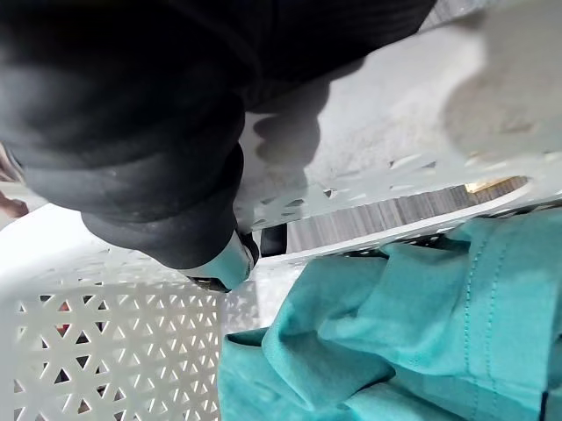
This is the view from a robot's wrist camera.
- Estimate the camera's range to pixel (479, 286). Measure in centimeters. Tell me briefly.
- Pixel (479, 286) appears at a camera distance of 10.8 centimeters.
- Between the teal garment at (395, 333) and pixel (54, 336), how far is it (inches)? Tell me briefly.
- Pixel (54, 336) and the teal garment at (395, 333) are 7.8 inches apart.
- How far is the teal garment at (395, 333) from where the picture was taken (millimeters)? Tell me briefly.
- The teal garment at (395, 333) lies at roughly 123 millimeters from the camera.
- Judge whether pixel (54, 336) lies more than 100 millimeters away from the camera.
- yes
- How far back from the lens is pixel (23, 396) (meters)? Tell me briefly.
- In camera coordinates, pixel (23, 396) has a depth of 0.146 meters.
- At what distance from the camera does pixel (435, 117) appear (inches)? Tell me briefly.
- The depth of pixel (435, 117) is 2.6 inches.
